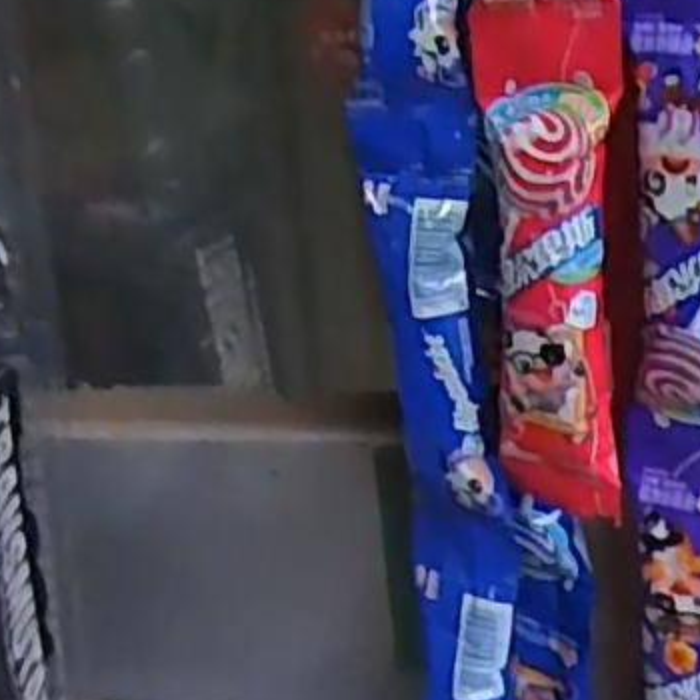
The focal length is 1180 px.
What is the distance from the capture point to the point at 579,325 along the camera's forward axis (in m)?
0.296

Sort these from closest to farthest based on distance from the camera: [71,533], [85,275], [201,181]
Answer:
[71,533] → [85,275] → [201,181]

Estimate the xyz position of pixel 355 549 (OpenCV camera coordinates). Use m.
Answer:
(0.002, 0.069, 0.415)

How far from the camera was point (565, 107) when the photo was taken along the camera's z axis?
0.940 ft

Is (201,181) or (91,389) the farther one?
(201,181)

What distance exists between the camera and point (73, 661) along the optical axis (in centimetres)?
38.6

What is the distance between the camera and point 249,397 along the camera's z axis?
532mm

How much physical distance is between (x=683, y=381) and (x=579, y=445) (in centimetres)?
3.2

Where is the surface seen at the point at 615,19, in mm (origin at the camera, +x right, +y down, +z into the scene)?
(63, -79, 275)

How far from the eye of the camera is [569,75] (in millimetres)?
285

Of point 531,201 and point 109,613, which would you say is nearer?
point 531,201

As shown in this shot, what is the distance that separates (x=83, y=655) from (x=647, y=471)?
0.624ft

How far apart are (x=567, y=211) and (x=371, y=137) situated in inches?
2.53

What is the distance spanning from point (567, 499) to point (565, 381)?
4.3 centimetres

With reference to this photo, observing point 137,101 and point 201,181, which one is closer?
point 137,101

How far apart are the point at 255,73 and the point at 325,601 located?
0.743 feet

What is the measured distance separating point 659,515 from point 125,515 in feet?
0.573

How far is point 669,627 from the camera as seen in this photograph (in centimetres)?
32.8

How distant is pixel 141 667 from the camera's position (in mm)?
412

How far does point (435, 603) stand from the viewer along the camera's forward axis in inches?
14.37

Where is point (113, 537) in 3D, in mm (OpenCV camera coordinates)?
(-76, 60, 392)

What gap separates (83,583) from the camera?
38.3 cm

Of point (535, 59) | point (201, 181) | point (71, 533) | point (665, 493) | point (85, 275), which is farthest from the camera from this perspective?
point (201, 181)
